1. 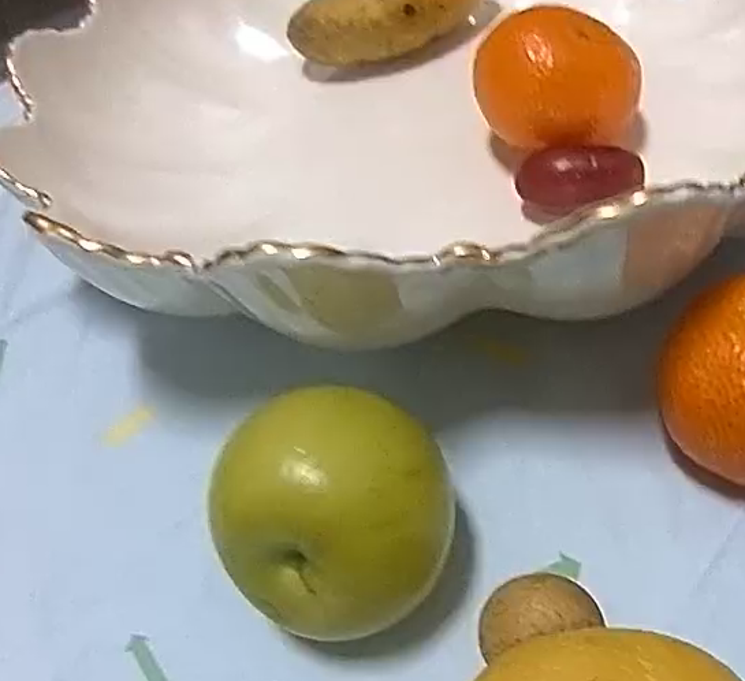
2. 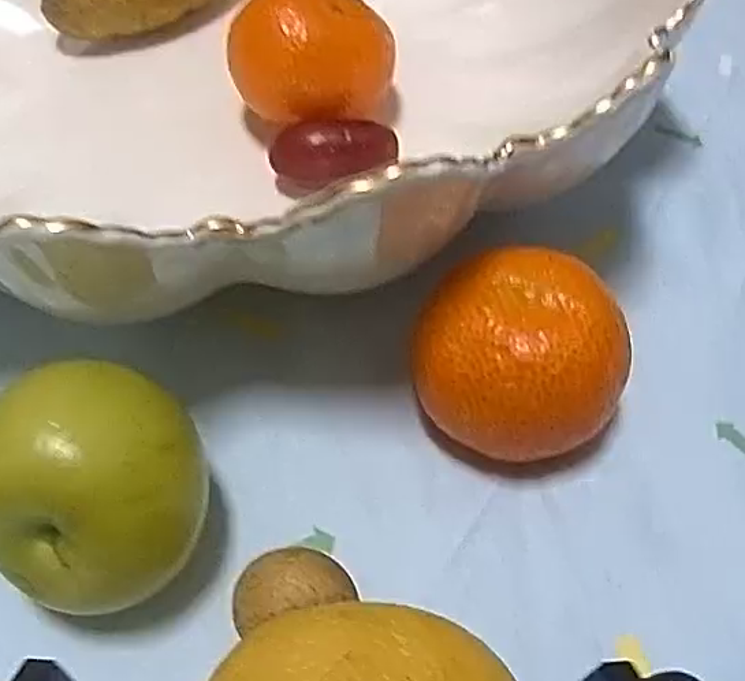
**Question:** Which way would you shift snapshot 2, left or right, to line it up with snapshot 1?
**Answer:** right

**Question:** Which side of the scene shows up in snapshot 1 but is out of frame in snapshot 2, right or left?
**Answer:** left

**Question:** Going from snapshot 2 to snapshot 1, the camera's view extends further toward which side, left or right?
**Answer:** left

